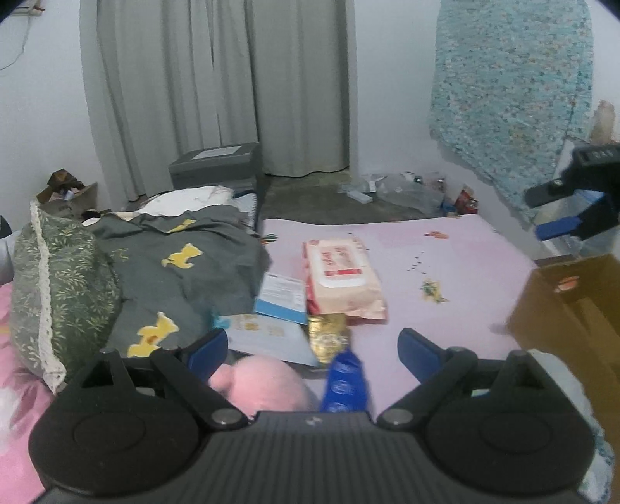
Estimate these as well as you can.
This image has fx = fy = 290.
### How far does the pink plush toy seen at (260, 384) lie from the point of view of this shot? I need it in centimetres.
24.0

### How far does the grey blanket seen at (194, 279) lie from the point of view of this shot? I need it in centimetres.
39.4

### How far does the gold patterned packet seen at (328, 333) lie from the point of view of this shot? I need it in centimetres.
35.8

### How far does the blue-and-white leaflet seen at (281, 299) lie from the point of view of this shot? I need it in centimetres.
39.8

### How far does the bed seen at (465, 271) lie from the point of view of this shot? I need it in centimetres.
50.5

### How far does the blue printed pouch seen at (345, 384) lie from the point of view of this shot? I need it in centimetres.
25.1

